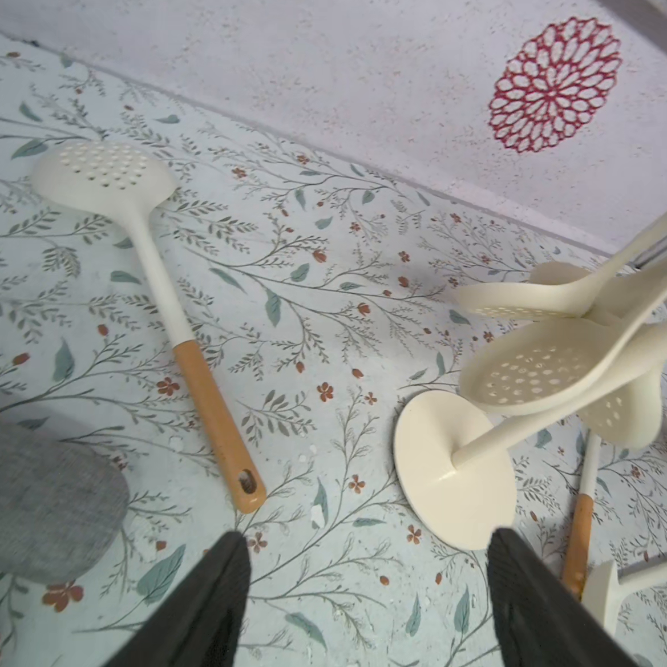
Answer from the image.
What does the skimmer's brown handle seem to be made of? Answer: Wood
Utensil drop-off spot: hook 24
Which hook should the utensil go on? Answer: The utensil should go on hook 24.
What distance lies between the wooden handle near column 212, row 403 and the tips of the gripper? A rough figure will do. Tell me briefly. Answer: 22 cm, roughly.
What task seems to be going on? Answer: Hanging utensils on a stand
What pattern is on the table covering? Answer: Floral
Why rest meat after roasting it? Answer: To help it keep its juices
